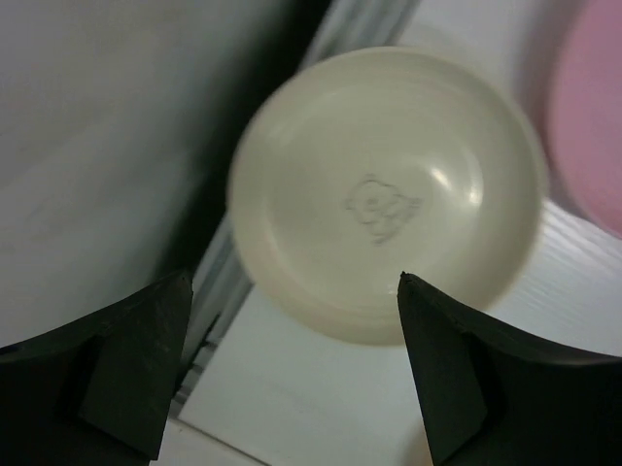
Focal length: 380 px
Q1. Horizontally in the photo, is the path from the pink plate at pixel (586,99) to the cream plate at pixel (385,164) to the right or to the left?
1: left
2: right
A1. 1: left

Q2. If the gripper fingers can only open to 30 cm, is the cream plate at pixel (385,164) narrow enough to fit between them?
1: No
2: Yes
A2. 2: Yes

